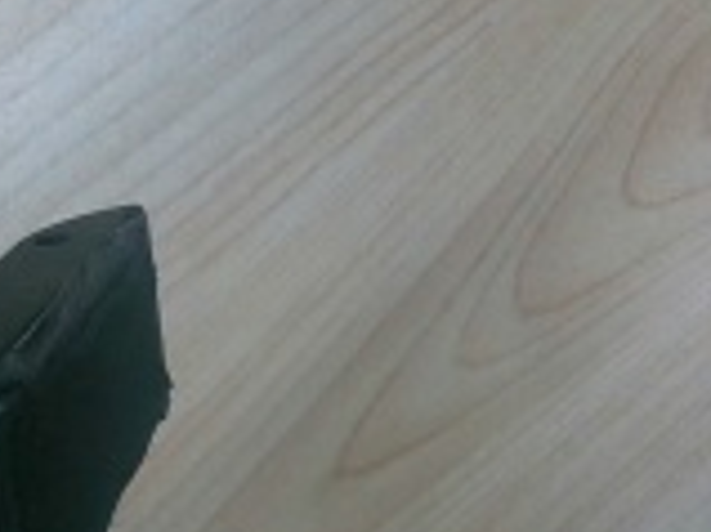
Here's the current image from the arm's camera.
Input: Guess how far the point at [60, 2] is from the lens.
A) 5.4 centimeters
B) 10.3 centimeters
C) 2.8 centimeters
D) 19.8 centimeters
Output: D) 19.8 centimeters
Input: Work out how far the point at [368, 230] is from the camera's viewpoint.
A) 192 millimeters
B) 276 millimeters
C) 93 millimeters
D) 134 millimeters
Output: A) 192 millimeters
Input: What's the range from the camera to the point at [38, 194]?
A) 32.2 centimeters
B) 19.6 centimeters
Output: B) 19.6 centimeters
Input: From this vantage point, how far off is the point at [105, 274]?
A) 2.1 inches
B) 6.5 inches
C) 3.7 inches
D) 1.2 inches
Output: C) 3.7 inches
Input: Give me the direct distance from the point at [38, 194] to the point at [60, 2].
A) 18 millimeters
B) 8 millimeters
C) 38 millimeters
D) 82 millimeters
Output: C) 38 millimeters
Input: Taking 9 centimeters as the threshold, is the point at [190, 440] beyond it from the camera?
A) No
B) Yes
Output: B) Yes
